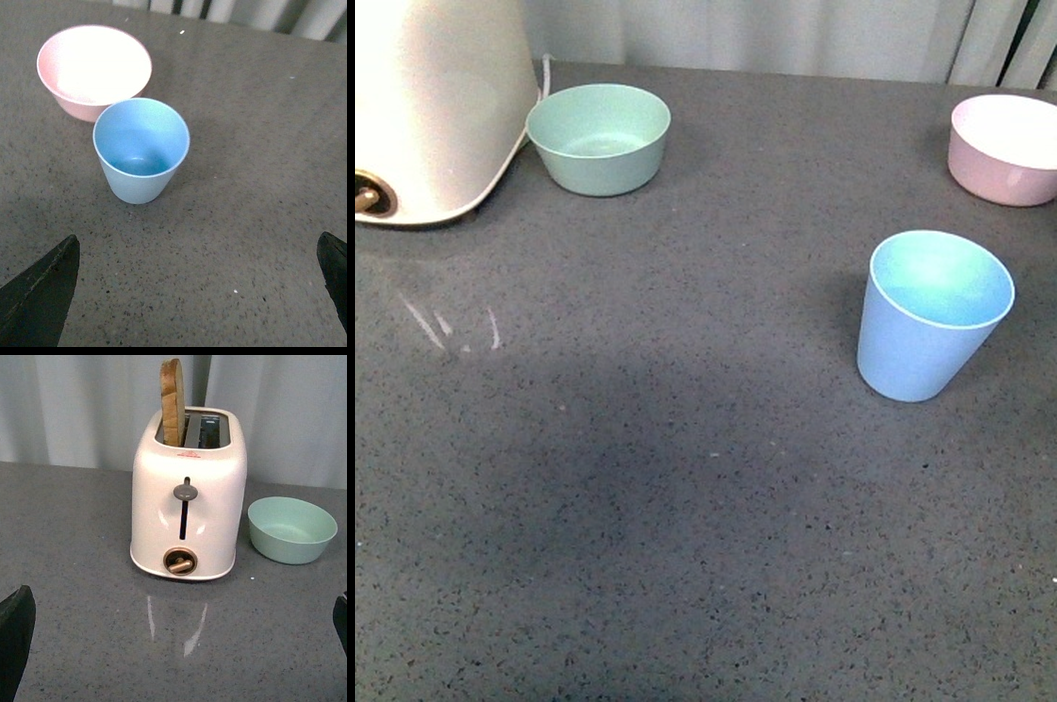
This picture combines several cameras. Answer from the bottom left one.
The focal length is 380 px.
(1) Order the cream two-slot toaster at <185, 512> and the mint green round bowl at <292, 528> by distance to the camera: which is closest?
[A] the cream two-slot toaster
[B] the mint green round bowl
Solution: [A]
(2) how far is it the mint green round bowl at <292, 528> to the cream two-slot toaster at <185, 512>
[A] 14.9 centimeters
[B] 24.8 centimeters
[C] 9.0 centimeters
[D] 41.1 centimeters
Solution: [B]
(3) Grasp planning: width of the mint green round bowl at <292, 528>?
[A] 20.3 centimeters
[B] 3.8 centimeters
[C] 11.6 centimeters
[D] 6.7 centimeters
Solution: [C]
